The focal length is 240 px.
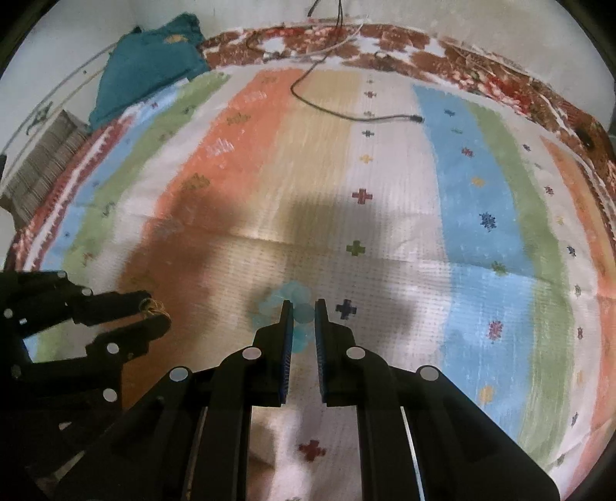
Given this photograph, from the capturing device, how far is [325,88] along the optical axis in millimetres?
334

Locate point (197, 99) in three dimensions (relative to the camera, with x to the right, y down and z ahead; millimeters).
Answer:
(-219, -305, 364)

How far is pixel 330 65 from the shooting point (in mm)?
390

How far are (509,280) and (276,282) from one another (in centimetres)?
22.4

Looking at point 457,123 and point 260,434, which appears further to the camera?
point 457,123

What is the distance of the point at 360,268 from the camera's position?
19.0 cm

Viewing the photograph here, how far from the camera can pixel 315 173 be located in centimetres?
24.3

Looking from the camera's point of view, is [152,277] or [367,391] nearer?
[367,391]

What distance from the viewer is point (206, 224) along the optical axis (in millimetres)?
222

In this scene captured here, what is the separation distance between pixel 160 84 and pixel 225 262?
1.974ft

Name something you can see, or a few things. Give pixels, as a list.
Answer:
- pale blue bracelet (295, 290)

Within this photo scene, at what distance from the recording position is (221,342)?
170 mm

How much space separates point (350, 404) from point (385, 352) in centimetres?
10.5

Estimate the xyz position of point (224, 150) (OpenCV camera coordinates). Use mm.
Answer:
(-108, -132, 275)

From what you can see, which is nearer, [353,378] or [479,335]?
[353,378]

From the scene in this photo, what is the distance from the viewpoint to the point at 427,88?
34.1 centimetres

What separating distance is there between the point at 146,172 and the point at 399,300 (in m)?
0.355

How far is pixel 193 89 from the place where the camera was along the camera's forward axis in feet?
1.287
